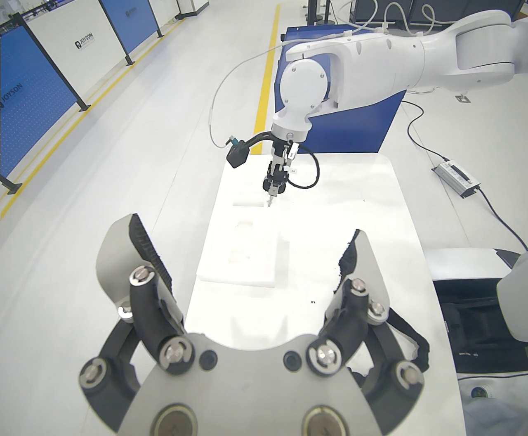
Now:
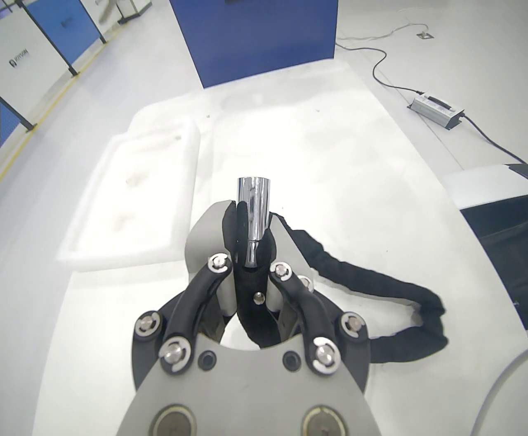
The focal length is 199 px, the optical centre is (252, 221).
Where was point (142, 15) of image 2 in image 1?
[198, 15]
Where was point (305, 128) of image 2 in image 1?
[353, 213]
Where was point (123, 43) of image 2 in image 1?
[178, 41]
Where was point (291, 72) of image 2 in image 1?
[347, 158]
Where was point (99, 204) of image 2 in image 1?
[218, 239]
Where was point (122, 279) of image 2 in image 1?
[233, 292]
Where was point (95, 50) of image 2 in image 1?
[151, 42]
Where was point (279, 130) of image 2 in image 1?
[335, 210]
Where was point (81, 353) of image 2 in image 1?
[209, 332]
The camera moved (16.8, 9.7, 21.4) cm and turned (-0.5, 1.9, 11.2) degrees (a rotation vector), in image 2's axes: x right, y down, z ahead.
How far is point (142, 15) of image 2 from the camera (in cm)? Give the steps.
Same point in image 1: (198, 15)
Lens distortion: too large to triangulate
Estimated depth ~ 441.6 cm
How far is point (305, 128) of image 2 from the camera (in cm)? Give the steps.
Same point in image 1: (353, 213)
Lens distortion: small
Corrected for the turn = (353, 213) rotated by (0.5, -1.9, -11.2) degrees = (341, 193)
Parallax in y = 193 - 128 = 65 px
Pixels from centre = 193 - 221 = -28 px
Depth = (focal length * move down - pixels from centre * move ahead) / parallax = (199 * 9.7 - (-28) * 21.4) / 65 = (1930.3 - (-599.2)) / 65 = 2529.5 / 65 = 38.9 cm
